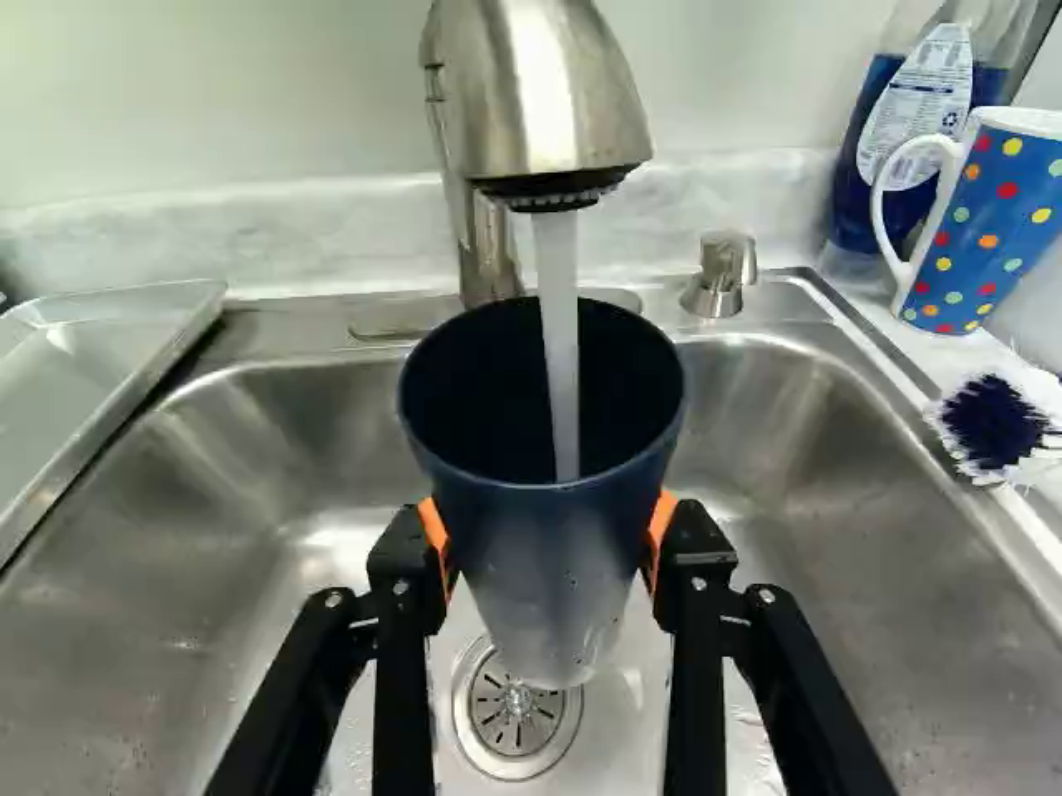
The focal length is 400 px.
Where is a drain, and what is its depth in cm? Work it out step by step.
Position in the image: (518, 713)
Edge pixels: (451, 687), (568, 750)
Span in the image = sqrt((568 - 451)**2 + (750 - 687)**2) = 133 px
Physical span ~ 11.0 cm
Depth = focal length * physical span / span in the image = 400 * 11.0 / 133 = 33.1 cm
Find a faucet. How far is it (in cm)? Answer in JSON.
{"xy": [556, 92], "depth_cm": 8.9}
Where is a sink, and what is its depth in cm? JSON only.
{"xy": [249, 498], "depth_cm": 35.9}
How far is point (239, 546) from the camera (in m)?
0.353
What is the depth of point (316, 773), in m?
0.097
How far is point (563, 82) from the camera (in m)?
0.089
